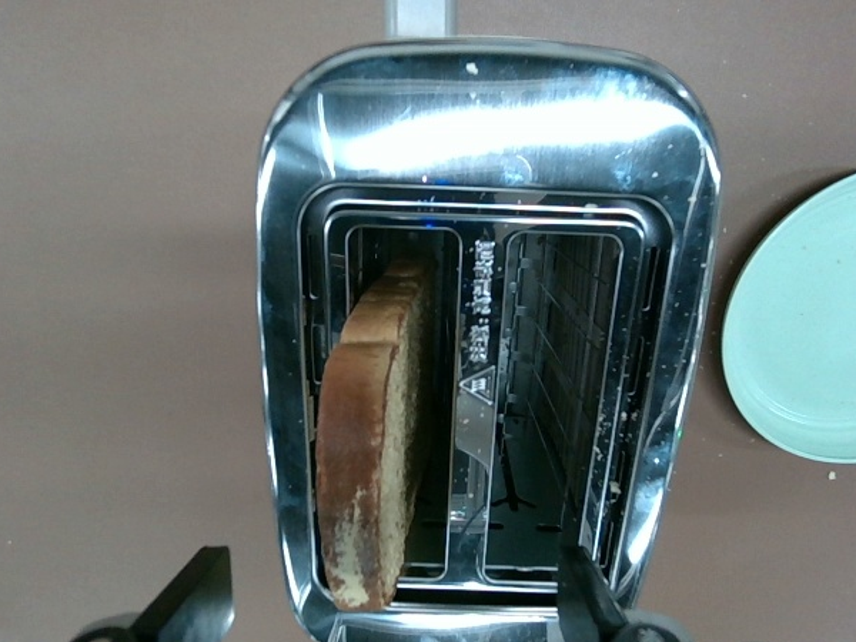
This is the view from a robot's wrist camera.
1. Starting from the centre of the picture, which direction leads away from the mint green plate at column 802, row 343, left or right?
left
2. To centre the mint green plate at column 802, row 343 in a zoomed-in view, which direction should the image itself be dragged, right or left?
left
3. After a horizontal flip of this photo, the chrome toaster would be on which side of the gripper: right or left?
left
